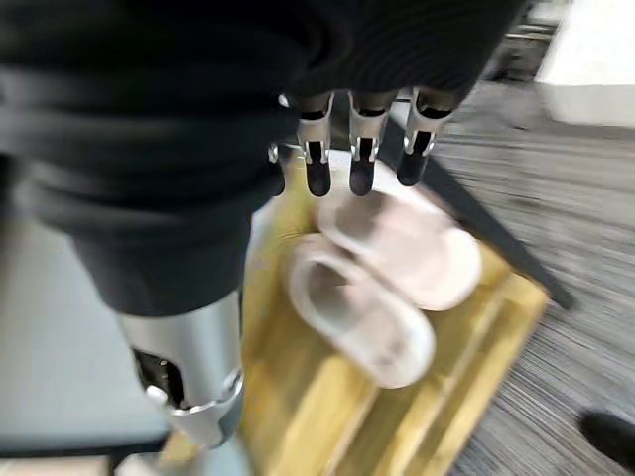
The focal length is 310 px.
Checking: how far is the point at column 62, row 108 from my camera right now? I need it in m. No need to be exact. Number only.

0.04

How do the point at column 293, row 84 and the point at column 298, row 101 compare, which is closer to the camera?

point at column 293, row 84

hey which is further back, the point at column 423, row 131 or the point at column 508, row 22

point at column 423, row 131

